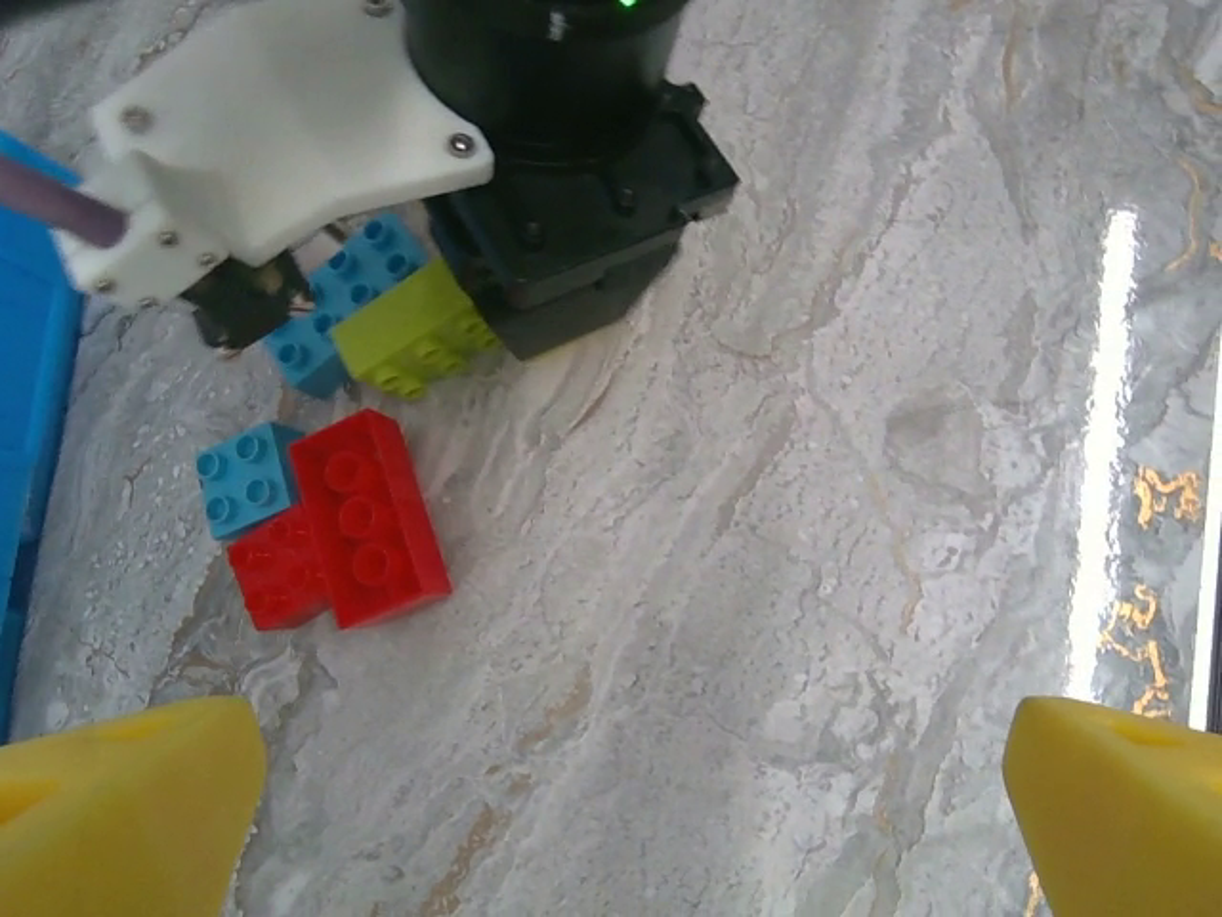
Query: which way would the small light blue lego at x=243, y=472 have to go, left or right, to be in the middle of the frame horizontally?
Result: right
Query: When the red lego at x=375, y=543 is moved to the longer light blue lego at x=384, y=253, is the motion up or down in the image?
Result: up
Query: In the wrist camera's frame, what's the left/right, up/down and forward/back translation from the small light blue lego at x=243, y=472 to the red lego at x=375, y=543?
Result: right: 51 mm, then down: 22 mm, then back: 19 mm
Query: Camera stays still; the lime brick at x=417, y=335 moves. Right or left to be horizontally centred?
Result: right
